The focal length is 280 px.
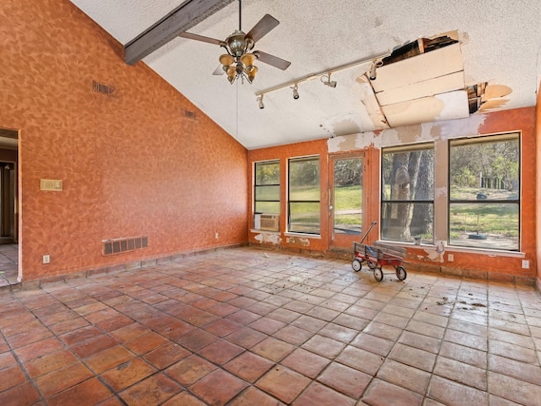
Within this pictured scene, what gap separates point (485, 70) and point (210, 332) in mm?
4663

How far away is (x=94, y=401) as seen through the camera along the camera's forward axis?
169 centimetres

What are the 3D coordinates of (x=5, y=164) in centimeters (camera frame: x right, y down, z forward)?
(-775, -111, 777)

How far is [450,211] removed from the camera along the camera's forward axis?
497 cm

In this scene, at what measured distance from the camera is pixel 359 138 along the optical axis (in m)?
5.79

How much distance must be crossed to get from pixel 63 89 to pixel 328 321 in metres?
4.86

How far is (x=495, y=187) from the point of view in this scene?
4675mm

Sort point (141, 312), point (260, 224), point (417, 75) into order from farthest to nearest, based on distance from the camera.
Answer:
1. point (260, 224)
2. point (417, 75)
3. point (141, 312)

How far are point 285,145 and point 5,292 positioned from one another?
574 cm

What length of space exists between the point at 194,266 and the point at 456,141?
5.18 metres

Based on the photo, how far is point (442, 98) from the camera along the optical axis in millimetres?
4318

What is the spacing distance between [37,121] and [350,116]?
16.6 ft

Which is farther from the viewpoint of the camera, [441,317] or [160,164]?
[160,164]

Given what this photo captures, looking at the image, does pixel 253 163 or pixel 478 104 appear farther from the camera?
pixel 253 163

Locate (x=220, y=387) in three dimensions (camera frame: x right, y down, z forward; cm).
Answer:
(-34, 125, 185)

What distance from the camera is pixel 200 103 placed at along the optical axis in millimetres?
5849

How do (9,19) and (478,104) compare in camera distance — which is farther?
(478,104)

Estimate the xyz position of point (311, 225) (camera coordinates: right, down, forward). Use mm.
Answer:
(961, 546, 6627)

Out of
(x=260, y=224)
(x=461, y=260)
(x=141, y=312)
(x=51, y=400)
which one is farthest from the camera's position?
(x=260, y=224)

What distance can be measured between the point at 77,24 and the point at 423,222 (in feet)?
21.9

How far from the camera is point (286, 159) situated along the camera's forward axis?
6.89 metres

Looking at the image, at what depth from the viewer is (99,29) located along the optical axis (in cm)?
441

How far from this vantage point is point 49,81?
12.8 ft
